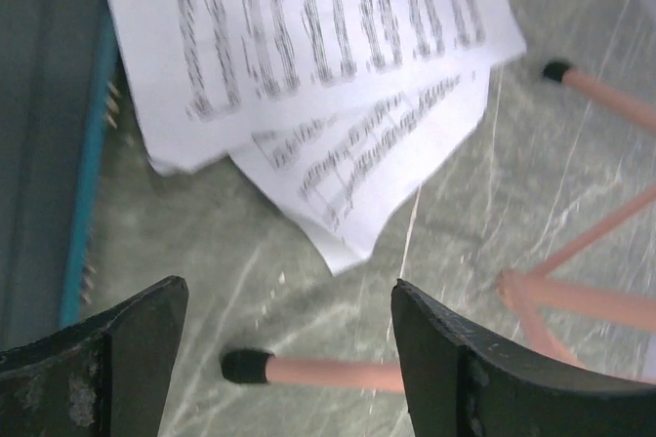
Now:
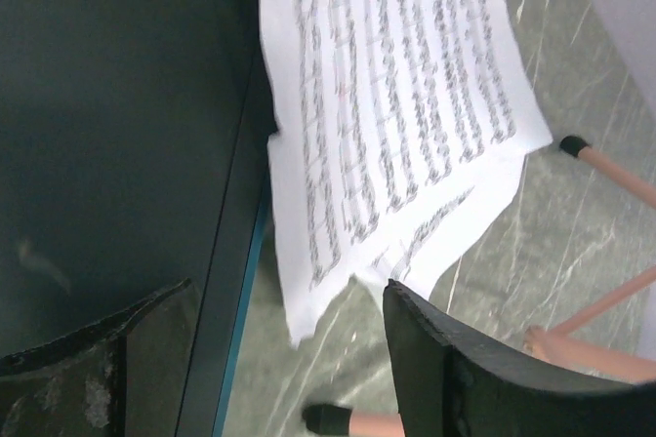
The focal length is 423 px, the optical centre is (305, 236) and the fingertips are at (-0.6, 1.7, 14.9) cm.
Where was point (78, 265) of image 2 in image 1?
out of view
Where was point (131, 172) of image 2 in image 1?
out of view
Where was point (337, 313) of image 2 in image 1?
[256, 251]
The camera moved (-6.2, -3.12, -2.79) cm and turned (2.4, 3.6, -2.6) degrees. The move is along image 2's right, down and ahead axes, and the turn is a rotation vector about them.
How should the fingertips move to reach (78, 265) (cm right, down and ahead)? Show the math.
In image 1: out of view, so can't triangulate
Depth ≈ 13.0 cm
Right of the camera = (x - centre x) * depth / focal length = (78 - 305) * 13.0 / 423 = -7.0 cm
Down from the camera = (y - centre y) * depth / focal length = (265 - 236) * 13.0 / 423 = 0.9 cm
Offset = (right, down, depth) - fingertips = (-7.0, 0.9, 13.0) - (-0.6, 1.7, 14.9) = (-6.4, -0.8, -1.9) cm
If I closed now, would that point be between the fingertips? no
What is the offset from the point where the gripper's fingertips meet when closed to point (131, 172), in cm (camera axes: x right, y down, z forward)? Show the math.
In image 1: out of view, so can't triangulate
Depth ≈ 13.7 cm
Right of the camera = (x - centre x) * depth / focal length = (131 - 305) * 13.7 / 423 = -5.6 cm
Down from the camera = (y - centre y) * depth / focal length = (172 - 236) * 13.7 / 423 = -2.1 cm
Offset = (right, down, depth) - fingertips = (-5.6, -2.1, 13.7) - (-0.6, 1.7, 14.9) = (-5.0, -3.8, -1.2) cm
If I closed now, would that point be between the fingertips? no
